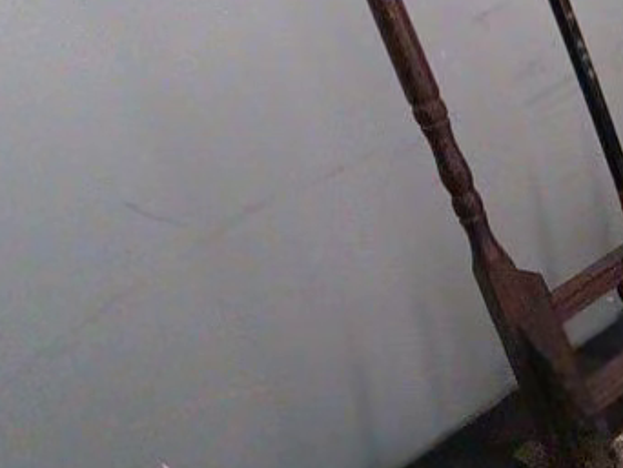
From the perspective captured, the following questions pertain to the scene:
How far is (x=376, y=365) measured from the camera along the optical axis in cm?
42.7

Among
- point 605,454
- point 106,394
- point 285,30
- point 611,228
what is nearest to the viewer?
point 605,454

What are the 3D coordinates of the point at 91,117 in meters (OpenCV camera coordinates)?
(-0.105, -0.057, 0.357)

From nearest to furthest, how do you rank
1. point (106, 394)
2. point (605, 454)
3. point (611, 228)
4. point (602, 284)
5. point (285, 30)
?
point (605, 454)
point (602, 284)
point (285, 30)
point (106, 394)
point (611, 228)

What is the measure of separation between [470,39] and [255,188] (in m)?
0.145

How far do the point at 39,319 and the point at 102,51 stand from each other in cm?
13.5

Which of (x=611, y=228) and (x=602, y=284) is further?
(x=611, y=228)

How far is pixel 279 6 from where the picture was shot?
360mm

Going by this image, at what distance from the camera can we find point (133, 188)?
1.215ft

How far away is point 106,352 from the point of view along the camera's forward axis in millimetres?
389

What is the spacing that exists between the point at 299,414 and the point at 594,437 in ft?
0.707

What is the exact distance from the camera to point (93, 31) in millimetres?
346

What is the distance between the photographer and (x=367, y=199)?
0.398m

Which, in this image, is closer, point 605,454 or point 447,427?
point 605,454

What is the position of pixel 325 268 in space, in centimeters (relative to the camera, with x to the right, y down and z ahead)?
(0.8, 1.8, 40.1)

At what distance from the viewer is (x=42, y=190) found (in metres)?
0.361

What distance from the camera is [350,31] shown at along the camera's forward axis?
37.2 centimetres

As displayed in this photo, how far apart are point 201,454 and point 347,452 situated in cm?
8.4

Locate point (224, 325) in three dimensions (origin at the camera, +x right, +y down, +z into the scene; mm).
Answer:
(-45, 47, 399)

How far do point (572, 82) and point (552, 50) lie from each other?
2.5 cm

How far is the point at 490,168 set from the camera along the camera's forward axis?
1.352 feet

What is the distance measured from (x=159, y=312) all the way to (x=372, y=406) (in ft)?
0.447
